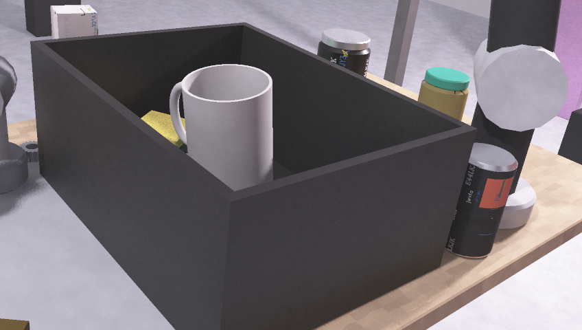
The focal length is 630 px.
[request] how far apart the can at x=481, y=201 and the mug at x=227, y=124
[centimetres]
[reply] about 29.9 cm
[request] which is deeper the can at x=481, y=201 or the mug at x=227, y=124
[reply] the can
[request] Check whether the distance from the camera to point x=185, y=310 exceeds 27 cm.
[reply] yes
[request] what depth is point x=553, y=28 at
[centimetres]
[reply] about 71.8 cm
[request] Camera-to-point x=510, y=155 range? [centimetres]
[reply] about 70.6 cm
